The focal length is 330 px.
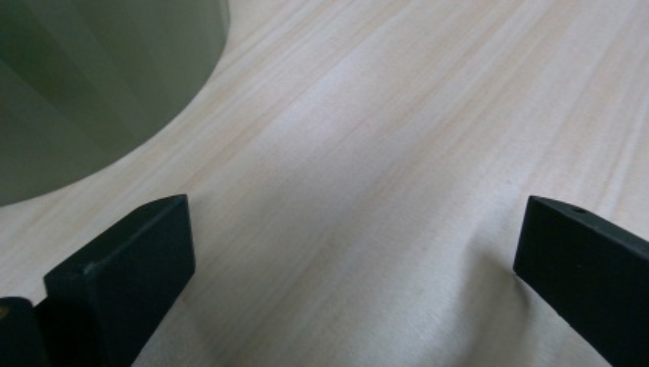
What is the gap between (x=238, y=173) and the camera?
0.110m

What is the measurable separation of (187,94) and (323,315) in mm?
89

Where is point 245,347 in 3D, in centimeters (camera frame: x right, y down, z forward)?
(-2.1, 4.3, 8.7)

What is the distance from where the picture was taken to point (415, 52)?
0.448 feet

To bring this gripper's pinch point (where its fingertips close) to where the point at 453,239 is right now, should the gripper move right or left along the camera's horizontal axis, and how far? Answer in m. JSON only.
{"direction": "right", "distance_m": 0.030}

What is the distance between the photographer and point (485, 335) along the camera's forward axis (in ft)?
0.293

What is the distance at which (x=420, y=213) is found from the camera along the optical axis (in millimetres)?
105

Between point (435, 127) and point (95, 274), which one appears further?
point (435, 127)

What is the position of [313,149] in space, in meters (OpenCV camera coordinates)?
(-0.004, -0.012, 0.115)

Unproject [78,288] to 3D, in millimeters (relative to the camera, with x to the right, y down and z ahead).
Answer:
(-39, 17, 52)

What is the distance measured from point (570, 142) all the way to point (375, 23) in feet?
0.294

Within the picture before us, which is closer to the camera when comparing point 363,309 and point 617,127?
point 363,309

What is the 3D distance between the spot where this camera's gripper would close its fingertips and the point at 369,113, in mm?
35

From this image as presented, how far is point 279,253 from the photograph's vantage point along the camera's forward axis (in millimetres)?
99

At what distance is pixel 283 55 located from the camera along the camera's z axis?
13.4 centimetres

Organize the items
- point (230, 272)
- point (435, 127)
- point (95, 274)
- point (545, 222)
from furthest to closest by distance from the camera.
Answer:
1. point (435, 127)
2. point (230, 272)
3. point (545, 222)
4. point (95, 274)

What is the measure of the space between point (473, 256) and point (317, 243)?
0.154 feet

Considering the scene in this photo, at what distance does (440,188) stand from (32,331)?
10.2cm

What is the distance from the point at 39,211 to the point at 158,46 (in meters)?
0.064

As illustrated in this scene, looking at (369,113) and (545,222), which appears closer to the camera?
(545,222)

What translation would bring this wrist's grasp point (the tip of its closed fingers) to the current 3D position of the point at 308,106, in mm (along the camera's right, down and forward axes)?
(-16, -36, 9)

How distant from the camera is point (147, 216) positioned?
0.069 meters

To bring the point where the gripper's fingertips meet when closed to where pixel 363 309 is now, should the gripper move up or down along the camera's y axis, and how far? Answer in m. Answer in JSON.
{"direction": "down", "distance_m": 0.027}

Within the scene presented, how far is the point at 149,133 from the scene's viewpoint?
114 mm

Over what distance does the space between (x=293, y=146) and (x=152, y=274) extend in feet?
0.204

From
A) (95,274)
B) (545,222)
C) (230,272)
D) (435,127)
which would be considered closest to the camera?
(95,274)

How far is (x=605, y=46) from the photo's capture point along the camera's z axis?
139mm
